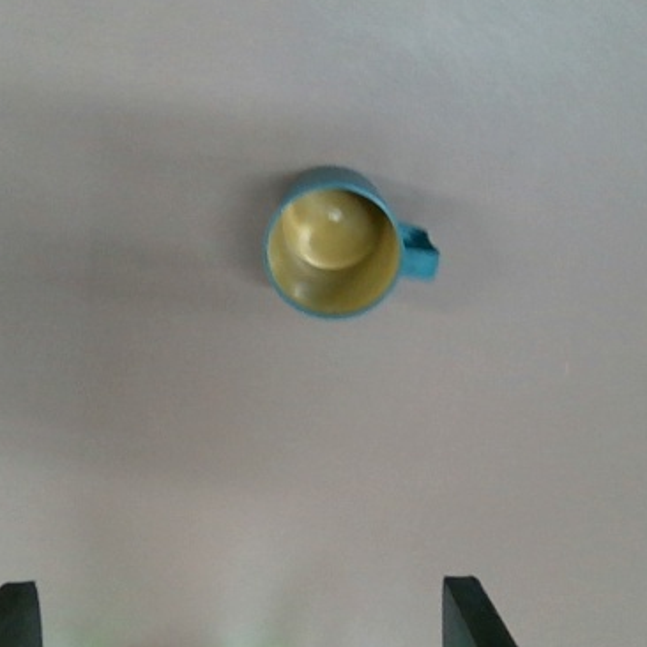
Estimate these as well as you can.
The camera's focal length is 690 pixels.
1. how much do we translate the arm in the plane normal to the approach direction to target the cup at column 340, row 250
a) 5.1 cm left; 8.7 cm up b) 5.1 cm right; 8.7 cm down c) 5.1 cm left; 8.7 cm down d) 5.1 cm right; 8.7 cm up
d) 5.1 cm right; 8.7 cm up
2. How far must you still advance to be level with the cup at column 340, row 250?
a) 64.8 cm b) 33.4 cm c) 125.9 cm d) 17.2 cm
b) 33.4 cm
